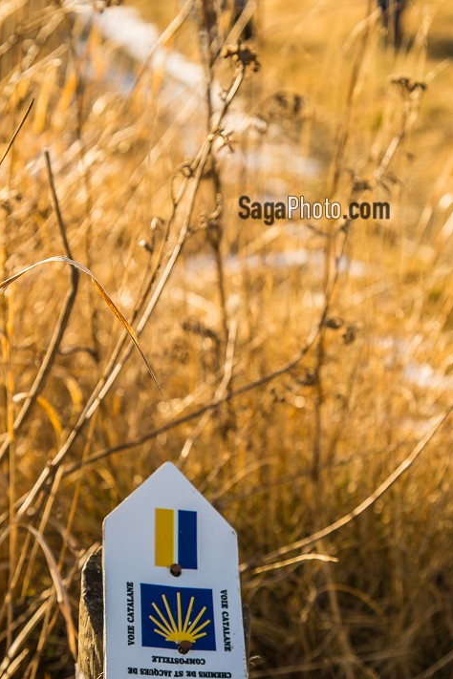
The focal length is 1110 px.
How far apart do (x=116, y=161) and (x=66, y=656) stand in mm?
920

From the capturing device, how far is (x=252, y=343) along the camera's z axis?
2.03 metres

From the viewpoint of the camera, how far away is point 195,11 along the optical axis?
1.62m

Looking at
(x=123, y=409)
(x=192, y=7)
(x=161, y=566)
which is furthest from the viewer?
(x=123, y=409)

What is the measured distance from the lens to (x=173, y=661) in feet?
3.71

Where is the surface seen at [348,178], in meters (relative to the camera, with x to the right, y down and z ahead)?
(0.23, -0.30, 2.04)

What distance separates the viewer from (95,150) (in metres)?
1.99

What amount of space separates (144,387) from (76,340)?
0.83 ft

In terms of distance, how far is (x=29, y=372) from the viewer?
81.5 inches

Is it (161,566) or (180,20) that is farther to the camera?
(180,20)

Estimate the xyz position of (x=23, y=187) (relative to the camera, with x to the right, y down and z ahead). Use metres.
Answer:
(-0.38, -0.29, 2.11)

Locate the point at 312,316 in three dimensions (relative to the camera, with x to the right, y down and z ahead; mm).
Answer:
(174, -47, 2257)

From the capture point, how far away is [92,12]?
5.77ft

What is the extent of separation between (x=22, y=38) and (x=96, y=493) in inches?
33.6

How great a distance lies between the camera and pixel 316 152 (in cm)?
508

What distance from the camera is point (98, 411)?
76.0 inches

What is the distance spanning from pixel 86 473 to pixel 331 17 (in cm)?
663

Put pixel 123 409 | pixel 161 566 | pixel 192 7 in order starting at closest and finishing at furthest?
pixel 161 566, pixel 192 7, pixel 123 409

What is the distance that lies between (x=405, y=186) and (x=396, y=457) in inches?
19.9

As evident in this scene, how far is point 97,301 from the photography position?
6.61 feet

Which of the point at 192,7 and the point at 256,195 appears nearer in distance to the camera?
the point at 192,7

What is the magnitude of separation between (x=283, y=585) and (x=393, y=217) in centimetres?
96
